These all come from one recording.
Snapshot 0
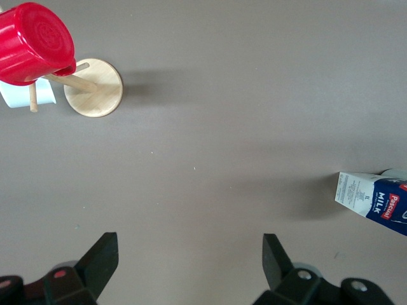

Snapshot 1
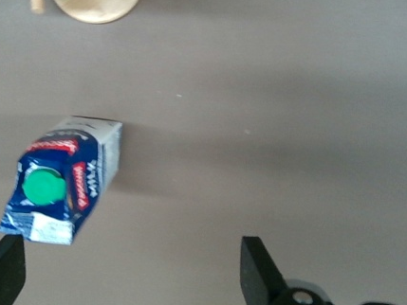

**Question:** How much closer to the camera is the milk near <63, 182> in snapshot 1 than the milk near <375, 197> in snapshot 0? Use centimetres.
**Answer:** 13.3

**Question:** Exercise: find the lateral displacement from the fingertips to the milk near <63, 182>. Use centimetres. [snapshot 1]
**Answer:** left by 7.1

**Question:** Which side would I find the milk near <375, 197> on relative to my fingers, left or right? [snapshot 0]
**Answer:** right

